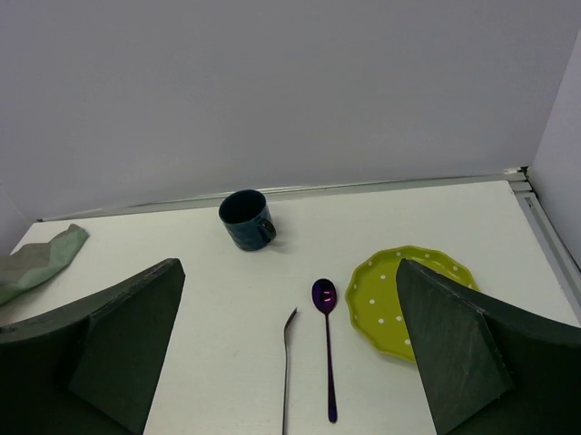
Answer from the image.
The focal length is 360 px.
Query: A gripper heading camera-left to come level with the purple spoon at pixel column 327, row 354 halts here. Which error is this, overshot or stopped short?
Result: Overshot
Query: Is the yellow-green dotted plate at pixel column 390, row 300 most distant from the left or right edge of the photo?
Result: Left
